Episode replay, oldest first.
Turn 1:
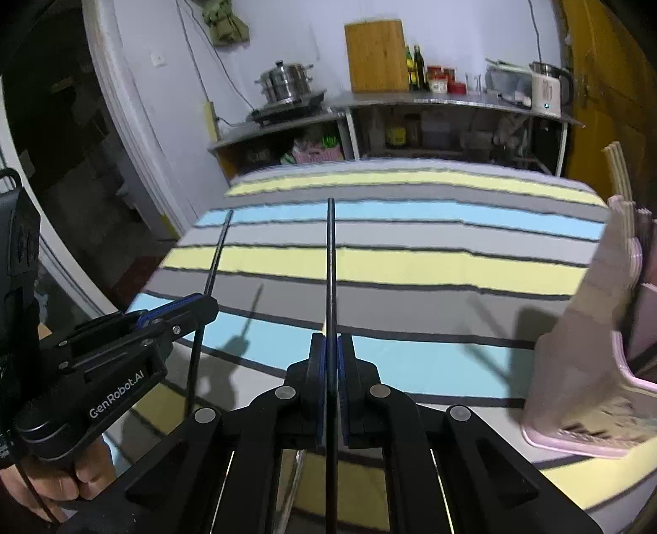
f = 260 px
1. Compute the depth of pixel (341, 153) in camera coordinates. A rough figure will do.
1.10 m
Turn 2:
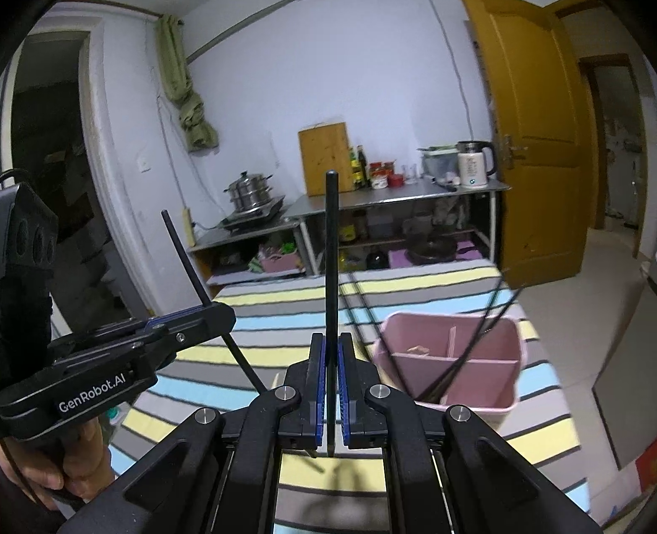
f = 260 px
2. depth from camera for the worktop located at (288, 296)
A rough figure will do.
0.63 m
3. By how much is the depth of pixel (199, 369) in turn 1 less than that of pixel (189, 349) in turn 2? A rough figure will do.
0.29 m
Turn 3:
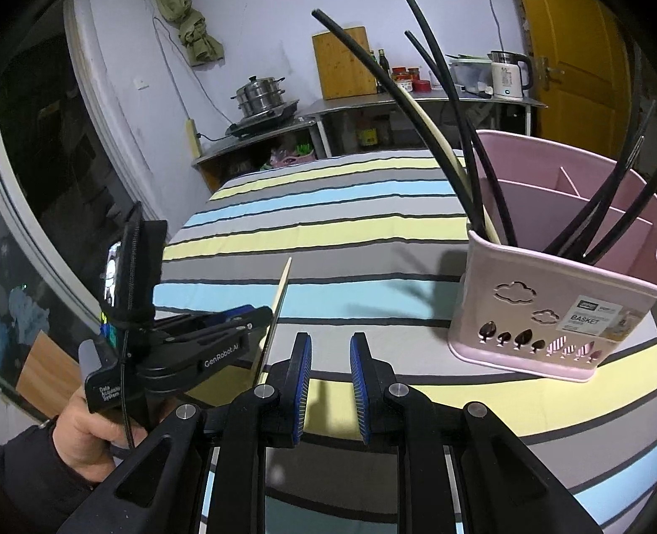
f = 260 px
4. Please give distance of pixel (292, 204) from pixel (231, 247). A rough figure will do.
0.12 m
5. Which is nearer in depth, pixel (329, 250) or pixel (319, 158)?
pixel (329, 250)
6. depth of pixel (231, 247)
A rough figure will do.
0.37 m
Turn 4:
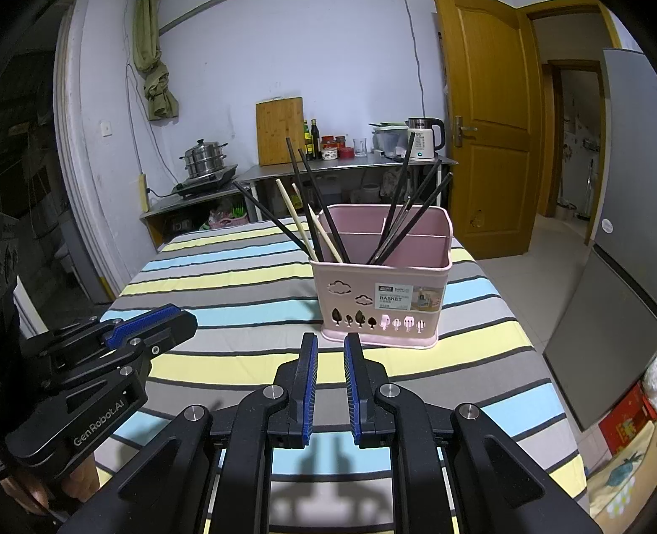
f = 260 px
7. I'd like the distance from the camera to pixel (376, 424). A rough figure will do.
0.07 m
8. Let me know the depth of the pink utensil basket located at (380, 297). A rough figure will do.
0.26 m
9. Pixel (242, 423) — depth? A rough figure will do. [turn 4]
0.06 m
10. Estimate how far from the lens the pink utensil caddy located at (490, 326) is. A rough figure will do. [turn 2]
0.19 m
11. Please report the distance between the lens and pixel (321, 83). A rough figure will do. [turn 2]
1.32 m
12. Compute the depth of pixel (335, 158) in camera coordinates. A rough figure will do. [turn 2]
1.48 m
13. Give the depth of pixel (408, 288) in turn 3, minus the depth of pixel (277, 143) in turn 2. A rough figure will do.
-1.30 m
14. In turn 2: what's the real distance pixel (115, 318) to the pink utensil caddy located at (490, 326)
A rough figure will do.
3.36 m
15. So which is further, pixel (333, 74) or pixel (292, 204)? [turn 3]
pixel (333, 74)
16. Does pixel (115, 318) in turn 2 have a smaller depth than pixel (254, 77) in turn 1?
no
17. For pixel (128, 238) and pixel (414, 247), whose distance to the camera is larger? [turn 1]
pixel (128, 238)
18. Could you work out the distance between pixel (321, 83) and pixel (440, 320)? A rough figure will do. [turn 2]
1.62 m
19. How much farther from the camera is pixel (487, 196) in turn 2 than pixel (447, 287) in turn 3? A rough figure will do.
1.02 m
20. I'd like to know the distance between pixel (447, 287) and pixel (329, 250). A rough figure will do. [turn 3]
0.14 m
